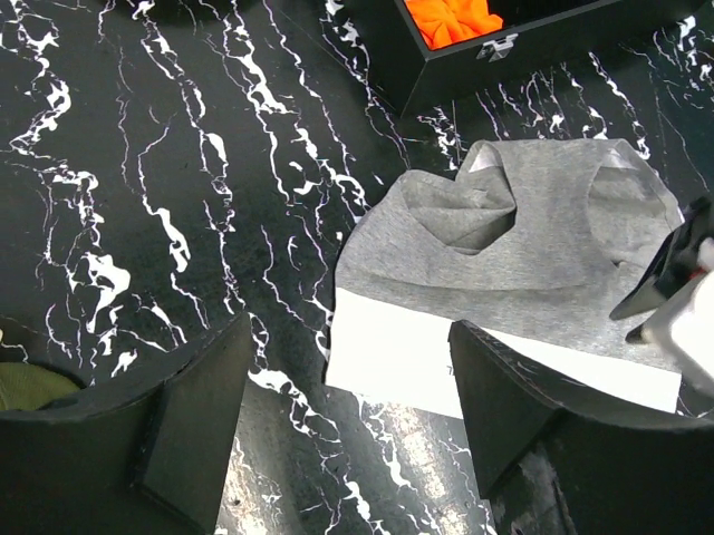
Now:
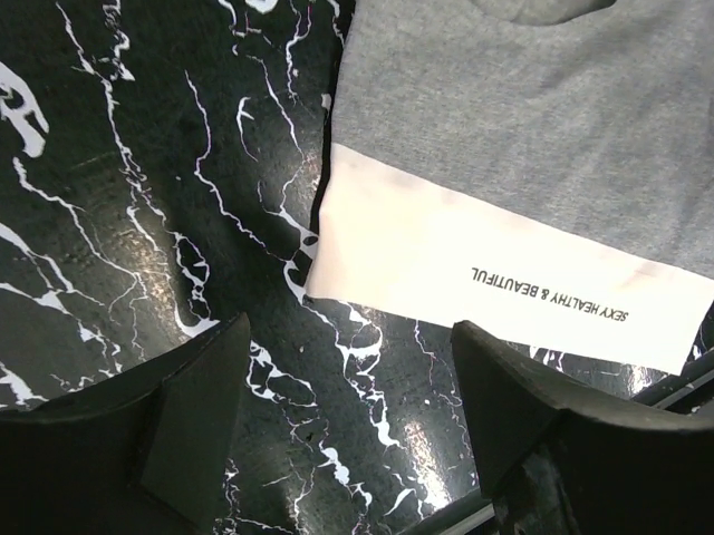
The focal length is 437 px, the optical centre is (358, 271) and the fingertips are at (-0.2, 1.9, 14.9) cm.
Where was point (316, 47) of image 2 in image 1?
[332, 208]
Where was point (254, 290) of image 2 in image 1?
[296, 350]
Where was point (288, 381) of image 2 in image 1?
[319, 420]
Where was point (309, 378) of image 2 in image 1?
[334, 418]
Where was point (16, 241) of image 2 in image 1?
[163, 317]
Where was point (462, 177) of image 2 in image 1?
[426, 303]
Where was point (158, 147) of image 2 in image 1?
[244, 264]
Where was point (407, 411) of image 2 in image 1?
[414, 454]
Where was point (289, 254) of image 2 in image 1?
[319, 327]
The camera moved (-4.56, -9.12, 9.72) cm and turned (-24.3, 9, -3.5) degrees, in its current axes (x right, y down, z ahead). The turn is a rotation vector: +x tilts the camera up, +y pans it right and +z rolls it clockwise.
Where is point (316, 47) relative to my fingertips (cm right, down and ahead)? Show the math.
Same point in image 1: (332, 208)
Lens distortion: small
Corrected for the turn = (332, 208) rotated by (24.3, -9, 3.5) degrees = (261, -17)
Shift in y = -17 - 47 = -64 px
Pixels from centre = -17 - 271 = -288 px
Depth = (focal length * move down - pixels from centre * move ahead) / shift = (437 * (-9.12) - (-288) * 9.72) / (-64) = (-3985.44 - (-2799.36)) / (-64) = -1186.08 / (-64) = 18.5 cm
Right of the camera: about -1.8 cm
Down from the camera: about -9.6 cm
Offset = (right, down, depth) - fingertips = (-1.8, -9.6, 18.5) - (-0.2, 1.9, 14.9) = (-1.6, -11.5, 3.6) cm
Between the fingers? no
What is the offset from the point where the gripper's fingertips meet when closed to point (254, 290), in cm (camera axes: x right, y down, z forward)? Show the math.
Same point in image 1: (296, 350)
Lens distortion: small
Corrected for the turn = (296, 350) rotated by (24.3, -9, 3.5) degrees = (222, 154)
Shift in y = 154 - 290 = -136 px
Pixels from centre = 154 - 271 = -117 px
Depth = (focal length * move down - pixels from centre * move ahead) / shift = (437 * (-9.12) - (-117) * 9.72) / (-136) = (-3985.44 - (-1137.24)) / (-136) = -2848.2 / (-136) = 20.9 cm
Right of the camera = (x - centre x) * depth / focal length = (254 - 358) * 20.9 / 437 = -5.0 cm
Down from the camera = (y - centre y) * depth / focal length = (290 - 271) * 20.9 / 437 = 0.9 cm
Offset = (right, down, depth) - fingertips = (-5.0, 0.9, 20.9) - (-0.2, 1.9, 14.9) = (-4.8, -1.0, 6.0) cm
Between the fingers? no
